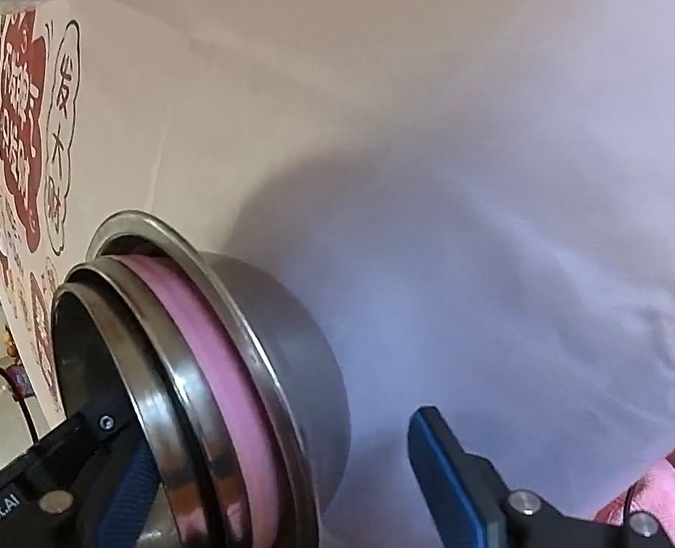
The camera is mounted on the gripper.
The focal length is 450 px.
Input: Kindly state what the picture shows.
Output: The picture shows a robotic gripper with its jaws on either side of the wall of a stack of nested metal and pink bowls, against a pale surface.
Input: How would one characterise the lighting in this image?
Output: The lighting is uneven, with a soft shadow falling beside the bowls.
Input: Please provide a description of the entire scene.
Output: A stack of nested bowls, several of shiny metal and one pink, appears tilted at the left of the view, with one dark gripper jaw reaching inside it and the other to its right. Behind them is a pale, slightly wrinkled surface bearing red and black printed designs and Chinese characters at the left. A pink object is partly visible in the lower right corner.
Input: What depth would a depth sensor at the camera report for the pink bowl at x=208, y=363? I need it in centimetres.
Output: 10.0
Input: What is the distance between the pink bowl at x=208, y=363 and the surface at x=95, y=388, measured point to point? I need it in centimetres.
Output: 9.1
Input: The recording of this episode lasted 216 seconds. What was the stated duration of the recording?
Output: 216 seconds
